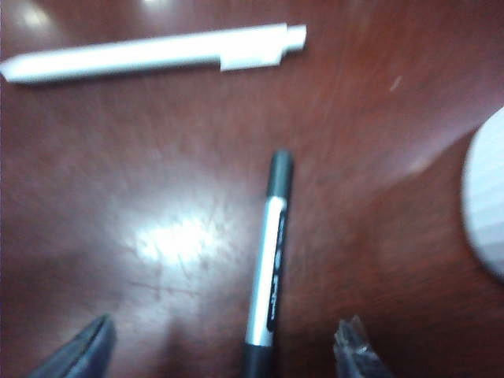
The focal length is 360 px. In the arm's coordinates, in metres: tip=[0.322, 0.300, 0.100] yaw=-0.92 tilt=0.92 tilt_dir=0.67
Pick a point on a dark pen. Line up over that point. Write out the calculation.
Dark pen: at (268, 260)
Spot straight below the gripper: (237, 327)
Offset right in the picture ≈ 0.012 m
Offset up in the picture ≈ 0.025 m
Picture right, in the arm's axes = (cos(yaw), sin(yaw)) = (cos(-0.92), sin(-0.92)) = (0.606, -0.796)
Picture up, in the arm's axes = (-sin(yaw), cos(yaw)) = (0.796, 0.606)
Move = offset right · picture right + offset up · picture up = 0.012 · (0.606, -0.796) + 0.025 · (0.796, 0.606) = (0.027, 0.006) m
Goal = tip + move = (0.322, 0.300) + (0.027, 0.006) = (0.349, 0.306) m
Distance to move = √(0.027² + 0.006²) = 0.028 m
Lined up before moving (within 0.02 m)? 0.028 ≥ 0.02, so no
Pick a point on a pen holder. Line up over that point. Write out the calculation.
Pen holder: at (487, 205)
Spot straight below the gripper: (237, 327)
Offset right in the picture ≈ 0.092 m
Offset up in the picture ≈ 0.043 m
Picture right, in the arm's axes = (cos(yaw), sin(yaw)) = (cos(-0.92), sin(-0.92)) = (0.606, -0.796)
Picture up, in the arm's axes = (-sin(yaw), cos(yaw)) = (0.796, 0.606)
Move = offset right · picture right + offset up · picture up = 0.092 · (0.606, -0.796) + 0.043 · (0.796, 0.606) = (0.090, -0.047) m
Goal = tip + move = (0.322, 0.300) + (0.090, -0.047) = (0.412, 0.253) m
Distance to move = √(0.090² + (-0.047)²) = 0.102 m
Lined up before moving (within 0.02 m)? 0.102 ≥ 0.02, so no
